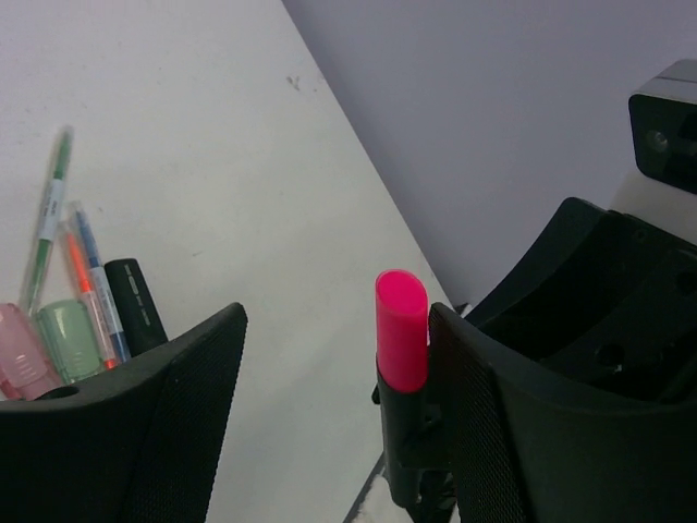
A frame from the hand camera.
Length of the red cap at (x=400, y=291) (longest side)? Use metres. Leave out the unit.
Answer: 0.042
